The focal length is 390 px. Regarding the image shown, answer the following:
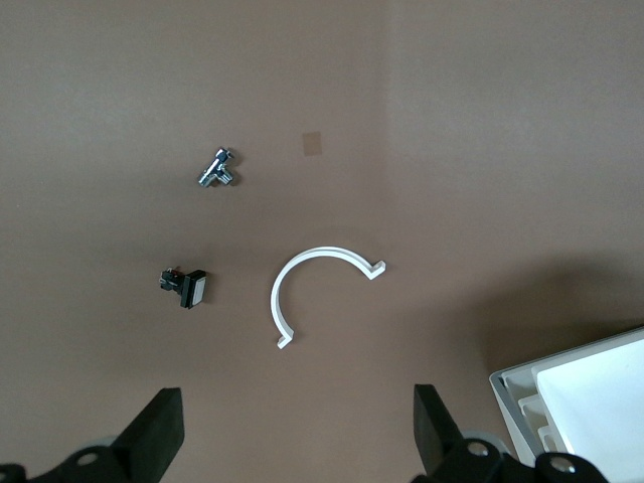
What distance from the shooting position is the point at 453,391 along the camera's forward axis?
59.9 cm

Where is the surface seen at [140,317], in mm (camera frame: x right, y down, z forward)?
(-286, 111, 600)

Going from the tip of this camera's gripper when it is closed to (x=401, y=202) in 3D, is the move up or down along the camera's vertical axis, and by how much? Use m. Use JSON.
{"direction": "up", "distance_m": 0.121}

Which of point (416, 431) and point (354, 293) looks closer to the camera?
point (416, 431)

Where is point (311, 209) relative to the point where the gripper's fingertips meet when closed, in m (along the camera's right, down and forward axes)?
(-0.009, -0.112, 0.378)

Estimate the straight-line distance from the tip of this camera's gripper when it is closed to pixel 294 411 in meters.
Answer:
0.505

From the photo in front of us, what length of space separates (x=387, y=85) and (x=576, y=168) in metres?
0.270

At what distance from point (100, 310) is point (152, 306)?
0.086 meters

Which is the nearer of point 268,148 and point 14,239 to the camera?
point 268,148

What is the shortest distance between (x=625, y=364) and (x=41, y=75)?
2.488 feet

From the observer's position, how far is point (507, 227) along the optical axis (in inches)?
20.94

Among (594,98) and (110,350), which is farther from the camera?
(110,350)

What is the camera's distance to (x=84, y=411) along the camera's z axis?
64.9cm

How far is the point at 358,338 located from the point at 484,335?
0.185 meters

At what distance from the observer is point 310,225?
0.548 m

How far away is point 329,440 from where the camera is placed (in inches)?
25.01

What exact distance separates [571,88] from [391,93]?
223 millimetres

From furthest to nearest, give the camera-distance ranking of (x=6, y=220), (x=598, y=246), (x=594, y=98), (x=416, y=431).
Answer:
(x=6, y=220) → (x=598, y=246) → (x=594, y=98) → (x=416, y=431)

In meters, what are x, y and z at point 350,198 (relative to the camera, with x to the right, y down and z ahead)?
(0.035, -0.064, 0.535)

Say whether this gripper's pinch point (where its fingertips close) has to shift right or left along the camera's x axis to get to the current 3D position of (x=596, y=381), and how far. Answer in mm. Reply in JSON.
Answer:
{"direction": "right", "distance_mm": 268}

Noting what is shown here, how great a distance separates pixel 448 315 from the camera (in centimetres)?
56.9

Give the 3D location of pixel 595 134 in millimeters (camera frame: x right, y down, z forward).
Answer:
(346, -143, 495)

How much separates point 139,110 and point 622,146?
636 millimetres

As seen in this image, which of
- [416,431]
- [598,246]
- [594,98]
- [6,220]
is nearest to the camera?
[416,431]

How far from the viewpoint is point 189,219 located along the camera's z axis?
55.6cm

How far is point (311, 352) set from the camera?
59.8 centimetres

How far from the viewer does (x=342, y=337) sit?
58.8 centimetres
